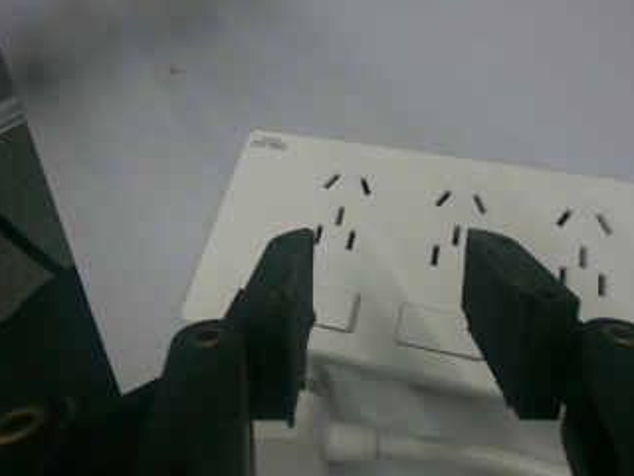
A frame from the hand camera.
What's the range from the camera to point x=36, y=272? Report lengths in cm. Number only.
107.4
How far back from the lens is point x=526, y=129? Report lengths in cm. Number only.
19.3
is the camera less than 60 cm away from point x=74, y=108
yes
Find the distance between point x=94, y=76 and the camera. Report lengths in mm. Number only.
255
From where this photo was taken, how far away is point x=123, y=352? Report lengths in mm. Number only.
187
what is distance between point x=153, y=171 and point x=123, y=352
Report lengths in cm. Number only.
8.7
